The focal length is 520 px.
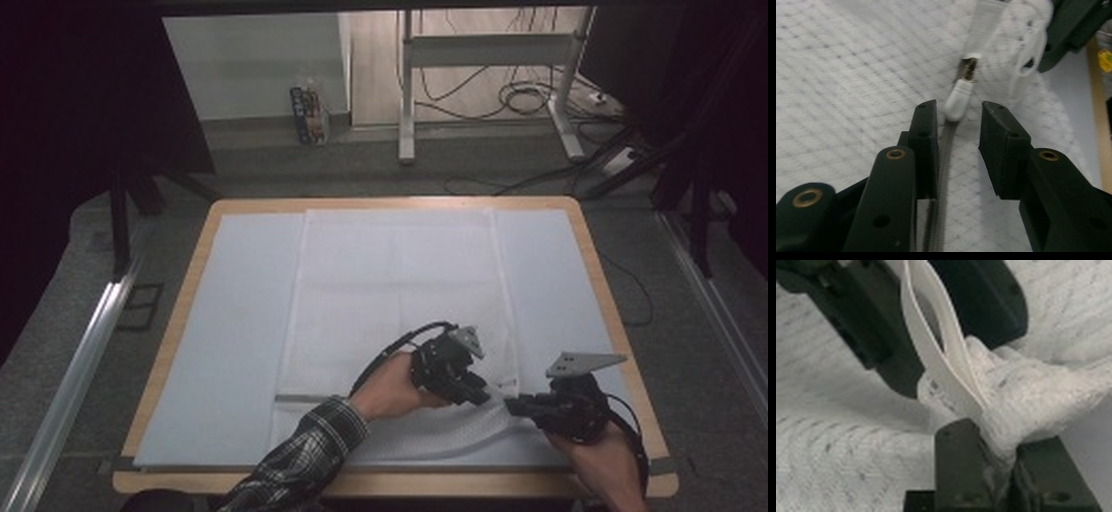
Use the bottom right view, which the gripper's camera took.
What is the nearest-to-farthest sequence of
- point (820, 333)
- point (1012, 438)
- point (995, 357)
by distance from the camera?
point (1012, 438), point (995, 357), point (820, 333)

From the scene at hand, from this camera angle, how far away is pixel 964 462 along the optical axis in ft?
0.29

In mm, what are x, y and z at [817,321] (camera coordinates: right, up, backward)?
(-46, 23, -194)

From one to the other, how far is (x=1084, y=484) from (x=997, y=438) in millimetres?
22

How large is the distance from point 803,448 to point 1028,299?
85 mm

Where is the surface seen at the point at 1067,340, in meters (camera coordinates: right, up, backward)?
(0.036, 0.013, -0.155)

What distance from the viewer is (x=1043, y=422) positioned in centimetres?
9.4

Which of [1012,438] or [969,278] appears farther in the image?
[969,278]

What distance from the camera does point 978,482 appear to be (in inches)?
3.19

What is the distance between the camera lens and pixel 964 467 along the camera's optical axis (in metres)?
0.09

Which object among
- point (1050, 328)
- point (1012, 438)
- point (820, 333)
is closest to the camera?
point (1012, 438)

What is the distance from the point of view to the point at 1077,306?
162mm

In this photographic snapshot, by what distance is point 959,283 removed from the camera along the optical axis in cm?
13.7

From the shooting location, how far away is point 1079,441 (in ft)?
0.48

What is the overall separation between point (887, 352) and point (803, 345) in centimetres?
7.1

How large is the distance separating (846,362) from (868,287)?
0.06m

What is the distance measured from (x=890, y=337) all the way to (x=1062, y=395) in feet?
0.17

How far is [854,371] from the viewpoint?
0.18 metres

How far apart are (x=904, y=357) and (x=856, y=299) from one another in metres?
0.02

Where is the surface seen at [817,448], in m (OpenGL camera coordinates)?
(-0.038, -0.019, -0.158)

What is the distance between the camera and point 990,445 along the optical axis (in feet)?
0.32

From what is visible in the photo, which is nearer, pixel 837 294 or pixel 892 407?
pixel 837 294
